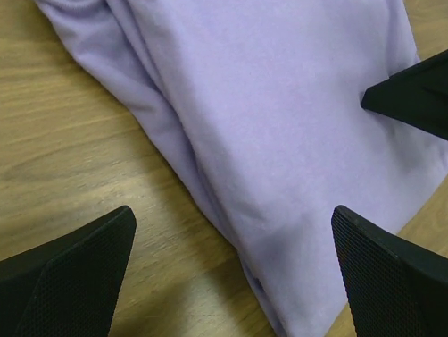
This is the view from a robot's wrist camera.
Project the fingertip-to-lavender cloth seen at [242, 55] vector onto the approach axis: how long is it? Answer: 6.8 centimeters
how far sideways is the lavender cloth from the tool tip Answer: right 0.5 centimeters
